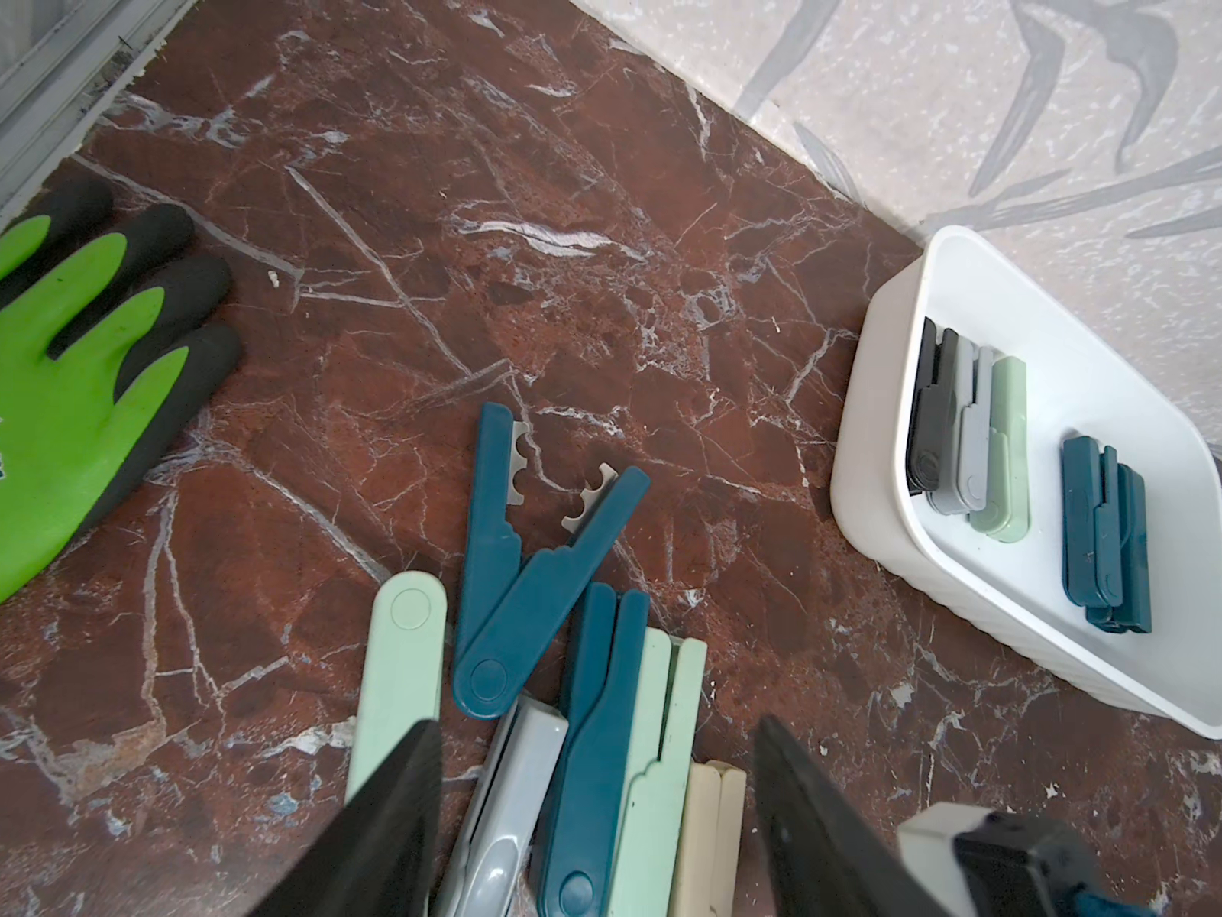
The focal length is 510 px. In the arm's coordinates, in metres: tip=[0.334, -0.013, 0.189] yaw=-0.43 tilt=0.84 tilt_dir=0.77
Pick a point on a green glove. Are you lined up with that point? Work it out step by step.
Green glove: pixel (37, 387)
Where the gripper would land if lowered vertically: (468, 676)
Offset right in the picture ≈ -0.173 m
Offset up in the picture ≈ 0.104 m
Picture right, in the arm's axes = (cos(yaw), sin(yaw)) = (cos(-0.43), sin(-0.43)) = (0.909, -0.417)
Picture up, in the arm's axes = (-sin(yaw), cos(yaw)) = (0.417, 0.909)
Move = offset right × picture right + offset up × picture up = -0.173 × (0.909, -0.417) + 0.104 × (0.417, 0.909) = (-0.114, 0.167) m
New position = tip + move = (0.334, -0.013) + (-0.114, 0.167) = (0.220, 0.154) m
Distance to move = √((-0.114)² + 0.167²) = 0.202 m
Lined up (within 0.02 m)? 0.202 ≥ 0.02, so no
